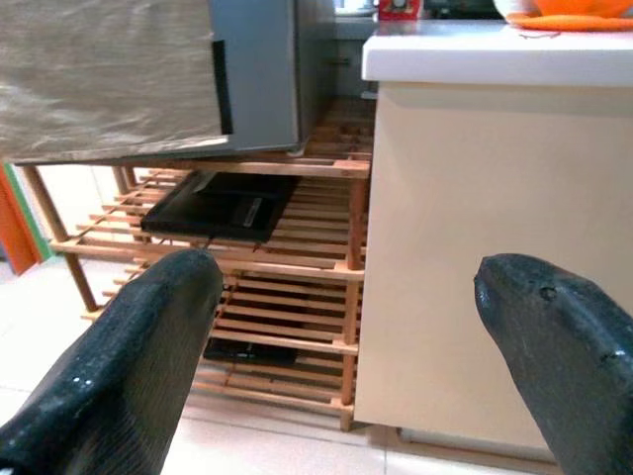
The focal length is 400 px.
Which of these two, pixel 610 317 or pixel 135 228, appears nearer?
pixel 610 317

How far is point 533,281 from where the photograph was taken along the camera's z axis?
0.260ft

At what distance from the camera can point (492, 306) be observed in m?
0.094

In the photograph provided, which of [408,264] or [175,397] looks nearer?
[175,397]

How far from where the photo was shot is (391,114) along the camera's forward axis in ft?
1.640

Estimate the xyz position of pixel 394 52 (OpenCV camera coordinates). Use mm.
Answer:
(85, -198, 448)

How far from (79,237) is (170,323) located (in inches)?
33.91

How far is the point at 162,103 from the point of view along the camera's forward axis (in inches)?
20.85

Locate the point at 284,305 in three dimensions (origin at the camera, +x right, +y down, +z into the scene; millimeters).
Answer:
(-74, 163, 895)

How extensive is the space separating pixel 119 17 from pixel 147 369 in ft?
1.768

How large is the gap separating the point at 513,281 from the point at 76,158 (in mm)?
610

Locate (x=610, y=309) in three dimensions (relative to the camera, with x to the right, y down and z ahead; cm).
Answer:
(4.8, 1.3, 6.6)

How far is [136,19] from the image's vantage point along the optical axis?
0.480 metres

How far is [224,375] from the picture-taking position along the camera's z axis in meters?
0.973

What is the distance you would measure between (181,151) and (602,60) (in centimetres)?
51.5

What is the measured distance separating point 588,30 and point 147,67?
24.18 inches

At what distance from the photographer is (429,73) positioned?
0.454 metres

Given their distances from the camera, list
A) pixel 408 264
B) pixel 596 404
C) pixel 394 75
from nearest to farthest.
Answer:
1. pixel 596 404
2. pixel 394 75
3. pixel 408 264

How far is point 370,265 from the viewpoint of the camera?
634mm

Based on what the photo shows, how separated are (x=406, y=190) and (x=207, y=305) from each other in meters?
0.494

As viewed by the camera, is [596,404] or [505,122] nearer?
[596,404]

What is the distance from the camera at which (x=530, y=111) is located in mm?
465

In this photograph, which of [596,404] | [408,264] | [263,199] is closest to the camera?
[596,404]
